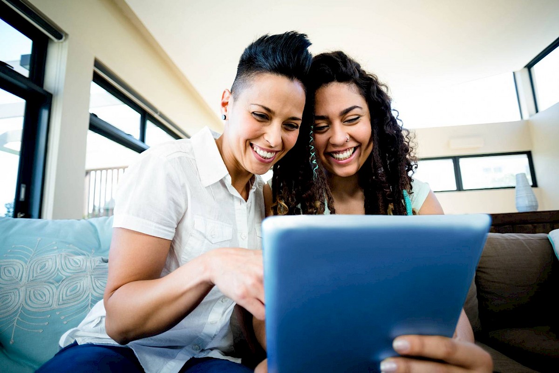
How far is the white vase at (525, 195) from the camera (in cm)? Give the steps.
Edges: (524, 173), (527, 212)
Physical size ≈ 39.6 cm
Apparent size = sqrt((527 - 524)^2 + (212 - 173)^2) = 39 px
Focal length ≈ 310 px
Depth = focal length * physical size / apparent size = 310 * 39.6 / 39 = 314.8 cm
